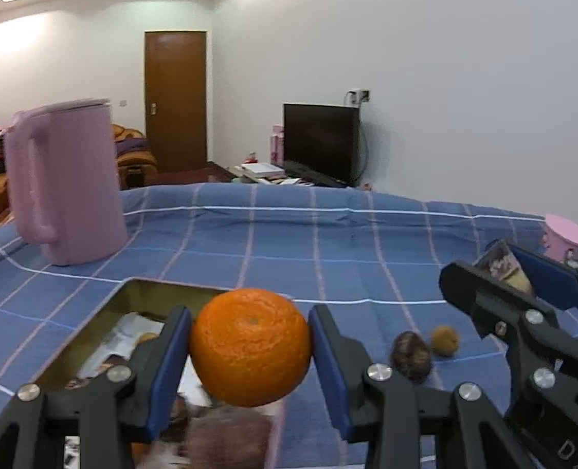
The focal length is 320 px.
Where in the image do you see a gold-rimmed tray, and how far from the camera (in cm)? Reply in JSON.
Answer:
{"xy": [73, 355], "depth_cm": 17.1}

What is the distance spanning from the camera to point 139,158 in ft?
9.719

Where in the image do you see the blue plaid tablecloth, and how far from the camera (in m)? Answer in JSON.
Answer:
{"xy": [310, 242], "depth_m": 0.433}

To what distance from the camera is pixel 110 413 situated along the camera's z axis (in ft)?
0.182

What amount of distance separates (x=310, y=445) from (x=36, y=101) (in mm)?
4558

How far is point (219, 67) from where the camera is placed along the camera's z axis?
3.684 meters

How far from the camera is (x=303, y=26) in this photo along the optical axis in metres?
1.985

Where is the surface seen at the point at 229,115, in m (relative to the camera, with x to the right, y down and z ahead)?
(-0.697, -1.450, 3.590)

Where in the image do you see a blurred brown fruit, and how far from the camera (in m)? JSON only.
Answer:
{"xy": [228, 453], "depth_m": 0.120}

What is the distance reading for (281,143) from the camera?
7.673ft

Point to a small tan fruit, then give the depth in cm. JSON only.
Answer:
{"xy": [445, 340], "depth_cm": 24.2}

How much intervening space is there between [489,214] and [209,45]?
177.39 inches

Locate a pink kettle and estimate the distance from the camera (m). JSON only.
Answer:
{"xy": [66, 186], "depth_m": 0.311}

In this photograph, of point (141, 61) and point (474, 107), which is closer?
point (474, 107)

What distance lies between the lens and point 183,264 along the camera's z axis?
0.369m

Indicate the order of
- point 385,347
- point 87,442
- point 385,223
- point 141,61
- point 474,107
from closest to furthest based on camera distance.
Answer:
1. point 87,442
2. point 385,347
3. point 385,223
4. point 474,107
5. point 141,61

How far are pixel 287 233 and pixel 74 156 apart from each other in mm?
303

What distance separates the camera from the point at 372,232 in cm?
44.5

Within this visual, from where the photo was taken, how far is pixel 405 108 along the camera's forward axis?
1426mm

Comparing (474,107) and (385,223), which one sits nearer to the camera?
(385,223)

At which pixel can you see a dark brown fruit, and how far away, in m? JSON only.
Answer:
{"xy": [411, 355], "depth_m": 0.218}

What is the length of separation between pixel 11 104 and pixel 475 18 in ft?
15.542

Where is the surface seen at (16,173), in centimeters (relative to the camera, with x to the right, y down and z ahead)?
(-28.9, -6.7, 23.8)
